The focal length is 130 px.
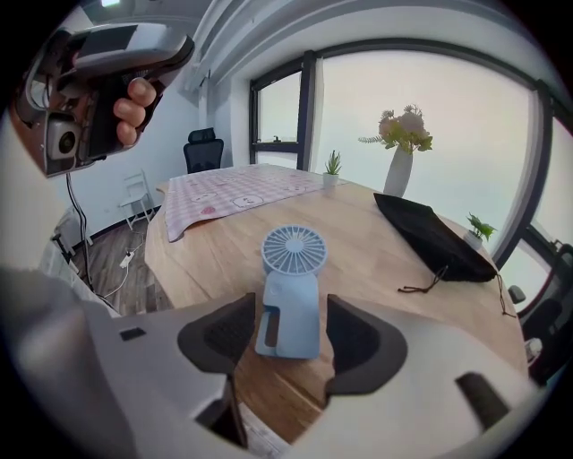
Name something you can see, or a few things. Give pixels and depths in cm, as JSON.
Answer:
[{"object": "small light-blue hand fan", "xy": [291, 295], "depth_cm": 8.8}]

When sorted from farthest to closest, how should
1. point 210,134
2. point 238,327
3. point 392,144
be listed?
point 210,134 > point 392,144 > point 238,327

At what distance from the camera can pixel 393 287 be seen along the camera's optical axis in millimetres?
141

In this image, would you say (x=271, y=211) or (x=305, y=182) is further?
(x=305, y=182)

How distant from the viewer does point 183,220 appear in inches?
9.83

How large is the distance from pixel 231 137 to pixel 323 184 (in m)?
1.574

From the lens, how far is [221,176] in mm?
632

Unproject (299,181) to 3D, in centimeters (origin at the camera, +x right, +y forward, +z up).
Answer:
(4.4, 55.5, 20.3)

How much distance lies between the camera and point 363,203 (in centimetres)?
38.7

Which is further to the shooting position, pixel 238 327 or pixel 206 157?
pixel 206 157

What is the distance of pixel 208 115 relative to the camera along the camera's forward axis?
1528 millimetres

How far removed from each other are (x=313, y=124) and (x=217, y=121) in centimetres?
159.5

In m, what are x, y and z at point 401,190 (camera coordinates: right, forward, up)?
(0.372, 0.364, 0.129)

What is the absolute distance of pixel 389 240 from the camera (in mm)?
228

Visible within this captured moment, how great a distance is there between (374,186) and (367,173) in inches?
4.24

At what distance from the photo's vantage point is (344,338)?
0.065 m

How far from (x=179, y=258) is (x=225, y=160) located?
6.704 ft

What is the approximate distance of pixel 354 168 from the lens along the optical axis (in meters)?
0.943
